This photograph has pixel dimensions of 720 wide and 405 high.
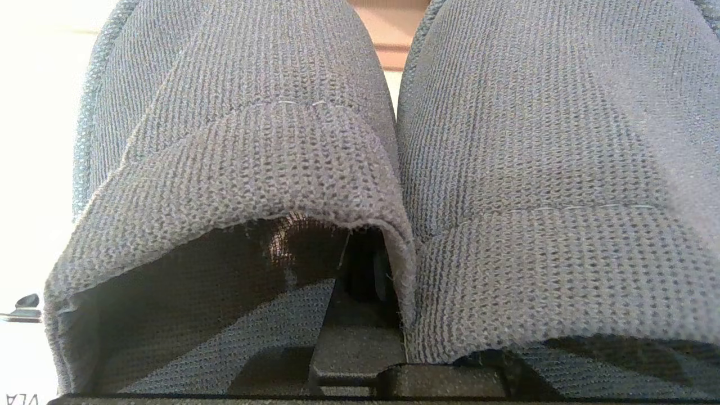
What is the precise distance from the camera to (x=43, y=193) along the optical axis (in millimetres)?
639
